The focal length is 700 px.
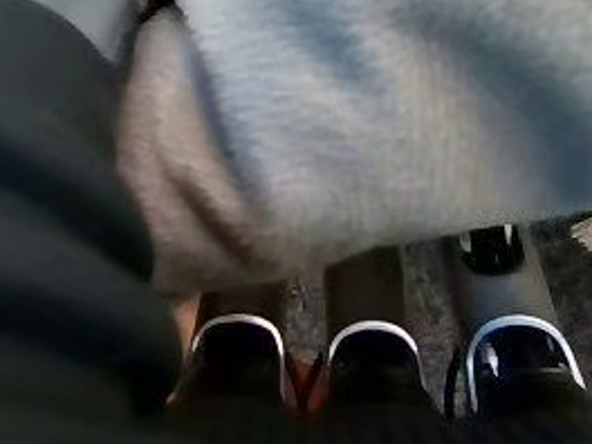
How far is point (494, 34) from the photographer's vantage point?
0.07 m

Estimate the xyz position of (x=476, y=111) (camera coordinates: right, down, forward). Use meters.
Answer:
(0.021, -0.013, 0.082)

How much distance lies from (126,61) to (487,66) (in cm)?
4.3

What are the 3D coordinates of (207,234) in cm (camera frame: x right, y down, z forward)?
(-1.2, 0.1, 9.5)

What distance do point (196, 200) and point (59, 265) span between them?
0.120 ft

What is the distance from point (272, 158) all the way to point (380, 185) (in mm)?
14

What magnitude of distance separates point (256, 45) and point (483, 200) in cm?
3.5

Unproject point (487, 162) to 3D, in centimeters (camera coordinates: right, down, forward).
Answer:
(2.3, -0.7, 8.7)

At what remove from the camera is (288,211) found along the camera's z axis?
90 mm

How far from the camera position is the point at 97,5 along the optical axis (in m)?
0.08

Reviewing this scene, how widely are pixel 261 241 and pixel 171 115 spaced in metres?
0.02

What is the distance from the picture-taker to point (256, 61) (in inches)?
3.17

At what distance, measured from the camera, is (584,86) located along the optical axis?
0.251ft

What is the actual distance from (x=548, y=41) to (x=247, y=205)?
0.134 ft

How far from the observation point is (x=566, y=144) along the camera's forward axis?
8.4 centimetres

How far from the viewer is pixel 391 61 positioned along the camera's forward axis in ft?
0.25

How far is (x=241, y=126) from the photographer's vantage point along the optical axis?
0.276 ft

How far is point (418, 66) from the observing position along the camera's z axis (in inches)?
3.03
